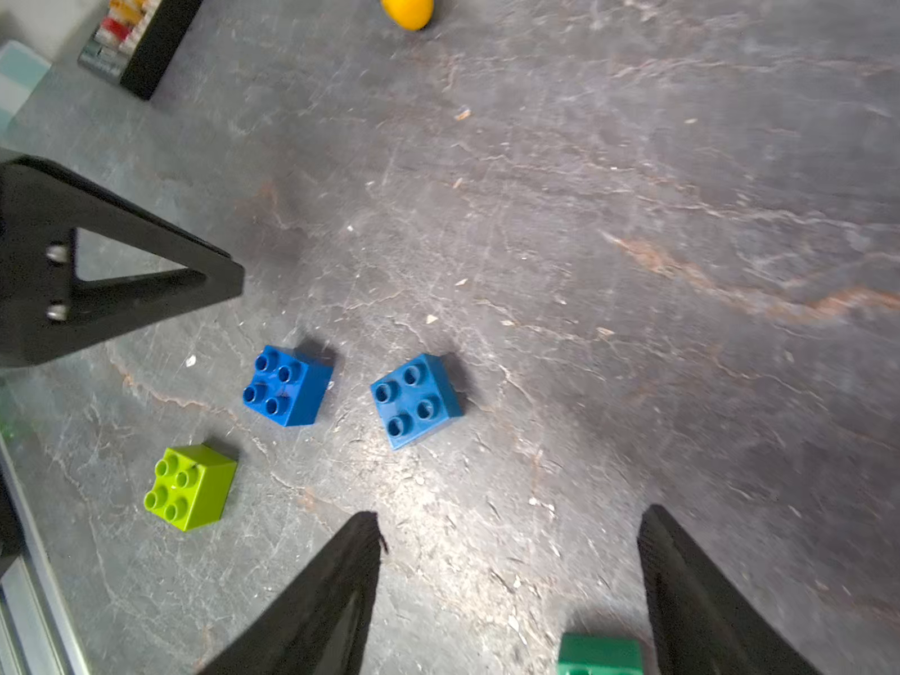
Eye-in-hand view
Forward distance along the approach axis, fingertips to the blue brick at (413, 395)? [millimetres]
83 millimetres
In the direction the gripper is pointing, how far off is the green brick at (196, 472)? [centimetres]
8.5 centimetres
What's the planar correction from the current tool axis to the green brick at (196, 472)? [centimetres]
16.6 centimetres left and 6.7 centimetres down
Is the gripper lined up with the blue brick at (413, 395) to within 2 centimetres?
No
